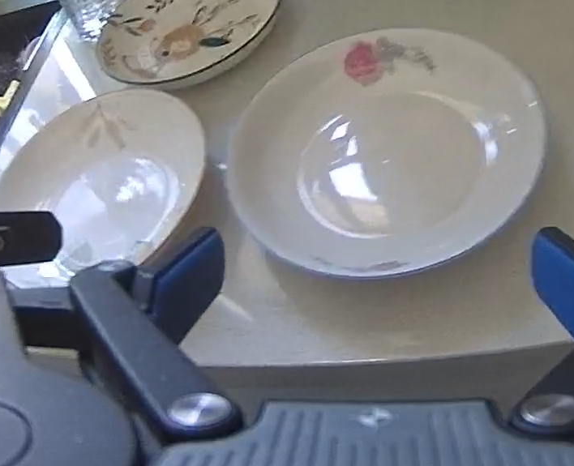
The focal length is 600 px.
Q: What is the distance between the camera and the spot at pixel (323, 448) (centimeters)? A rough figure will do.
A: About 6 cm
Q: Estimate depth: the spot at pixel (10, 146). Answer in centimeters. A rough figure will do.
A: About 52 cm
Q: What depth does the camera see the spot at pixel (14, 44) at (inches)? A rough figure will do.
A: About 29 in
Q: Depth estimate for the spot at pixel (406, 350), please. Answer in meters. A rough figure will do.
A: About 0.32 m
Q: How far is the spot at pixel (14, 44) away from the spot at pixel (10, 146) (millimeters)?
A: About 287 mm
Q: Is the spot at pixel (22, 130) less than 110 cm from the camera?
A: Yes
